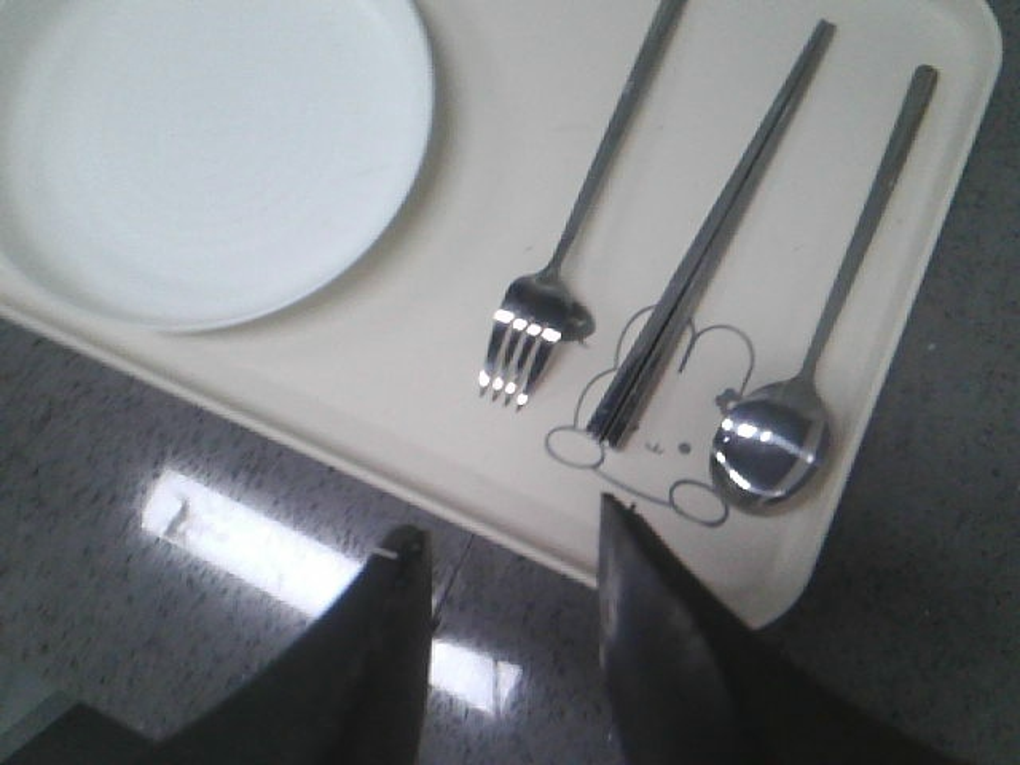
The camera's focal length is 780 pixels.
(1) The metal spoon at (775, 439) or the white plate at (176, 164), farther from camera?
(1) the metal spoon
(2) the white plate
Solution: (2) the white plate
